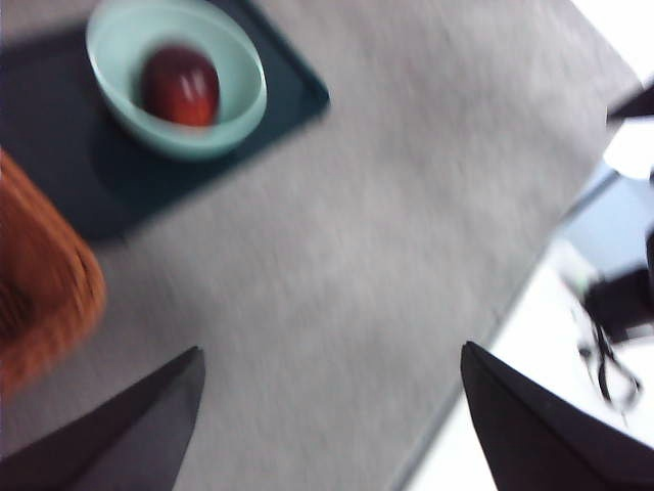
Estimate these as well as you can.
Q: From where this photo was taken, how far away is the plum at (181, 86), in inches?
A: ~13.3 inches
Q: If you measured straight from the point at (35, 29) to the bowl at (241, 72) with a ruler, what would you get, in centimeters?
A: ~16.2 centimeters
